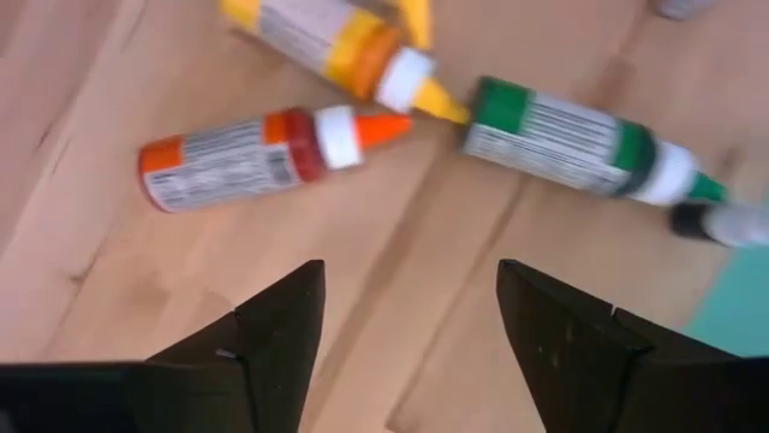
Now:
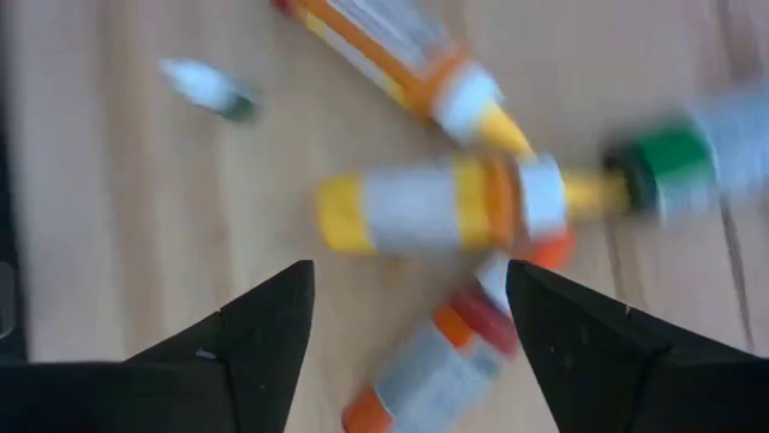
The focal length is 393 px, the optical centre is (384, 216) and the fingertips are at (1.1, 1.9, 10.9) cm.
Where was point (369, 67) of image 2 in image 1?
out of view
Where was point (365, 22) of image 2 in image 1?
out of view
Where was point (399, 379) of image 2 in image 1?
[207, 139]
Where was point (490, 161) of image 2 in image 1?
[388, 25]
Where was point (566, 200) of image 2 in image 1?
[418, 92]
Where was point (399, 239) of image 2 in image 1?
[280, 32]
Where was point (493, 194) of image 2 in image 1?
[370, 43]
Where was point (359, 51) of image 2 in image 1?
out of view
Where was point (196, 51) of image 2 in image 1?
out of view
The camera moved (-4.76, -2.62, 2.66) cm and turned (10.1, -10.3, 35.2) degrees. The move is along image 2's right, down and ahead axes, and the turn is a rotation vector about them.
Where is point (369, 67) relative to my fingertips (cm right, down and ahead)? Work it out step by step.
Match in image 1: out of view, so can't triangulate
Depth ≈ 16.2 cm
Right of the camera = (x − centre x) × depth ÷ focal length = (369 − 384) × 16.2 ÷ 393 = -0.6 cm
Down from the camera = (y − centre y) × depth ÷ focal length = (67 − 216) × 16.2 ÷ 393 = -6.1 cm
Offset = (right, down, depth) − fingertips = (-0.6, -6.1, 16.2) − (1.1, 1.9, 10.9) = (-1.7, -8.0, 5.3) cm
Would the fingertips close on that exact spot? no
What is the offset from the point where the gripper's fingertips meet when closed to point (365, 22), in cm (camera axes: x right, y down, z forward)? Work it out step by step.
Match in image 1: out of view, so can't triangulate
Depth ≈ 15.1 cm
Right of the camera = (x − centre x) × depth ÷ focal length = (365 − 384) × 15.1 ÷ 393 = -0.7 cm
Down from the camera = (y − centre y) × depth ÷ focal length = (22 − 216) × 15.1 ÷ 393 = -7.5 cm
Offset = (right, down, depth) − fingertips = (-0.7, -7.5, 15.1) − (1.1, 1.9, 10.9) = (-1.8, -9.4, 4.2) cm
Would the fingertips close on that exact spot? no
